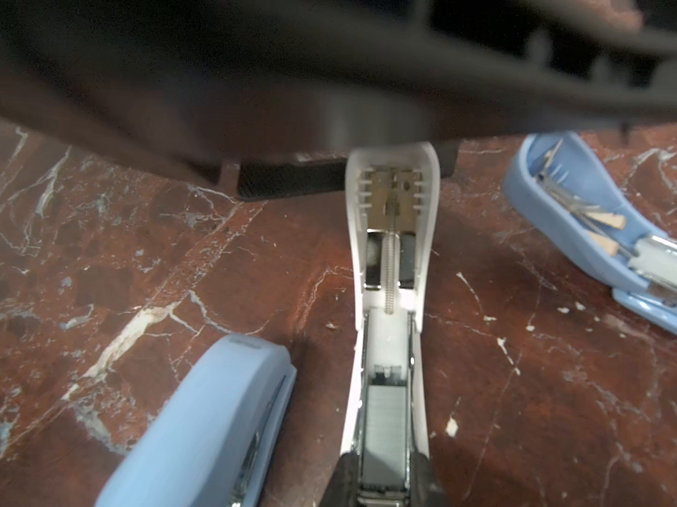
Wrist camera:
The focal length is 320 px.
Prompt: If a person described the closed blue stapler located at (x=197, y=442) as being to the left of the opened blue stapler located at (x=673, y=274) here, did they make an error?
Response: no

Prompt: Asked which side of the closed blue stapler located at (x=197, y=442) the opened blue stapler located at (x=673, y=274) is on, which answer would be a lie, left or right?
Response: left

